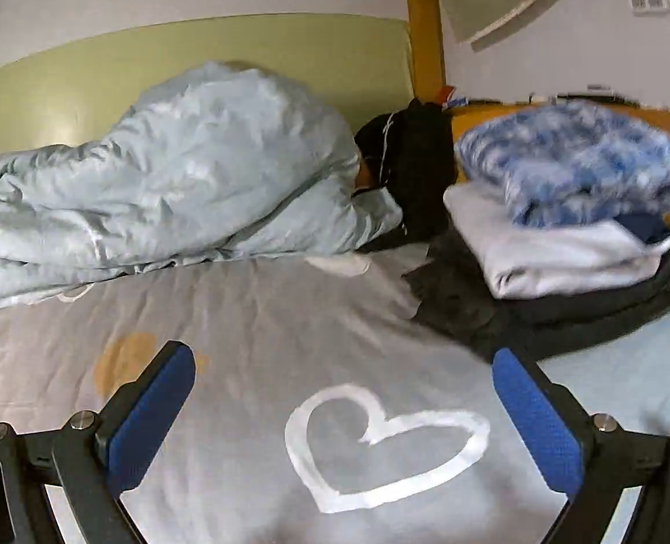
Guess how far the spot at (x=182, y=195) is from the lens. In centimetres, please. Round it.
49 centimetres
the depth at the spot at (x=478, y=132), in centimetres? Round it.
35 centimetres
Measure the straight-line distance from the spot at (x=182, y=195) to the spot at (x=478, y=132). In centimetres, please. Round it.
42 centimetres
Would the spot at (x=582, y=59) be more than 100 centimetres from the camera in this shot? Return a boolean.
false
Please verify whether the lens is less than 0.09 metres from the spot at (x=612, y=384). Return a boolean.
false
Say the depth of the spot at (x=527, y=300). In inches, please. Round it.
10 inches
